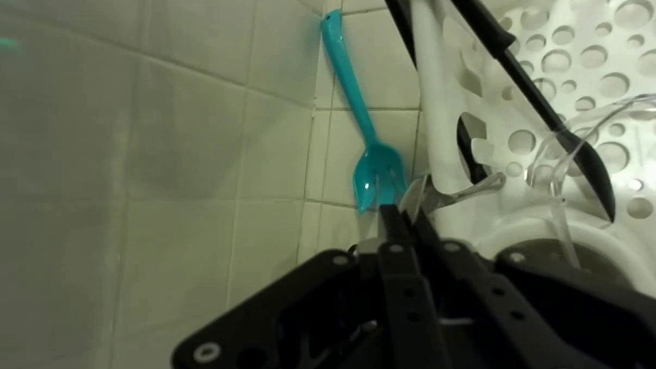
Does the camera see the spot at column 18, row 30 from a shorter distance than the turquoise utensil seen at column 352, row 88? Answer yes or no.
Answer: Yes.
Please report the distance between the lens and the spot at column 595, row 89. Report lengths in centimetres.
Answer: 33.8
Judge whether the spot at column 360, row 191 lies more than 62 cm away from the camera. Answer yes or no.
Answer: No.
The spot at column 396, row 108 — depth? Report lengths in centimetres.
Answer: 42.9
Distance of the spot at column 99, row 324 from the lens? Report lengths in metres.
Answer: 0.301
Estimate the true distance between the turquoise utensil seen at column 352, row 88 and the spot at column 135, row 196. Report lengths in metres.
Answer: 0.247
